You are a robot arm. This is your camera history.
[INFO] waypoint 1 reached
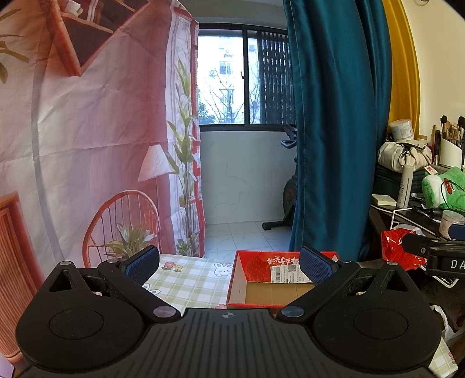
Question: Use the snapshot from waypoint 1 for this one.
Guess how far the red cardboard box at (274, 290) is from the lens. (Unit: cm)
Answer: 59.8

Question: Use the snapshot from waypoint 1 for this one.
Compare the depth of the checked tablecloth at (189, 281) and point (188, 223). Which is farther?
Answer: point (188, 223)

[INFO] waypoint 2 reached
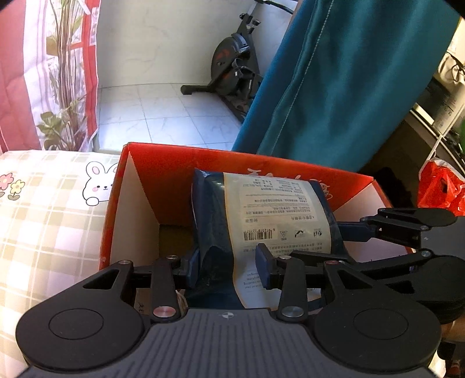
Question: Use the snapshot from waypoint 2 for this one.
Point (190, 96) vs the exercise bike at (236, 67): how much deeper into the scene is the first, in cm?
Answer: 49.2

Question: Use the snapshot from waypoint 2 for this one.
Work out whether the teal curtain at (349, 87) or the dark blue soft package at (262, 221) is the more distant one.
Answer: teal curtain

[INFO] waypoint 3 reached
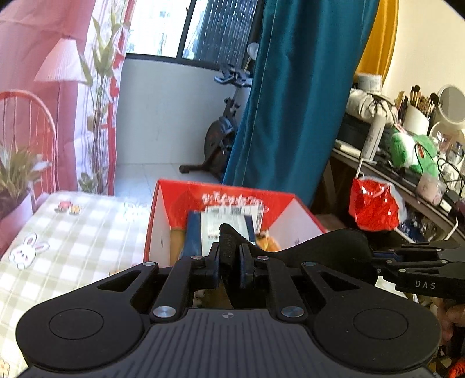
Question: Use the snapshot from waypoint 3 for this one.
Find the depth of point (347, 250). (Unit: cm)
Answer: 18.3

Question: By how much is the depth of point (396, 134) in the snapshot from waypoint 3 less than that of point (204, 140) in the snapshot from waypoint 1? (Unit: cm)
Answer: 159.2

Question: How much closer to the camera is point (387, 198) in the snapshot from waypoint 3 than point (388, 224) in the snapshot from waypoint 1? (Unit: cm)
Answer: 35.9

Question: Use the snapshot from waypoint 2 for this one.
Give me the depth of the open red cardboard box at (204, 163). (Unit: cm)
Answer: 18.7

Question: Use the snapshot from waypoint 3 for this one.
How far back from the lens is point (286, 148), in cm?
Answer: 57.2

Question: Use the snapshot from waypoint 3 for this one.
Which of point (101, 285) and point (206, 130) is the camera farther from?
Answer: point (206, 130)

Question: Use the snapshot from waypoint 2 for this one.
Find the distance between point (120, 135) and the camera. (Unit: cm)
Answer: 109.3

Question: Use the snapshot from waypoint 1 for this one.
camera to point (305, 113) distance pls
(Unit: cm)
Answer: 62.4

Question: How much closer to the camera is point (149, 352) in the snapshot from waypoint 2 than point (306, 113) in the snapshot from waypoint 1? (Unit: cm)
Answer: 58.1

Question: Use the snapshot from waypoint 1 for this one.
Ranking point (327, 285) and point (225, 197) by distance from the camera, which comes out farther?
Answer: point (225, 197)

